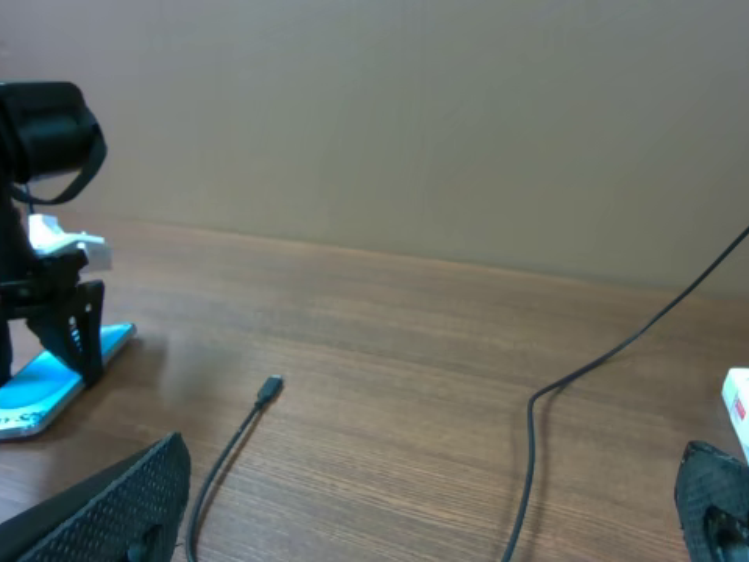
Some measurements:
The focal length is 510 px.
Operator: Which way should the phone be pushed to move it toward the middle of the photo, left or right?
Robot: right
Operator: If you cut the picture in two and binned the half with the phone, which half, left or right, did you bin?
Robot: left
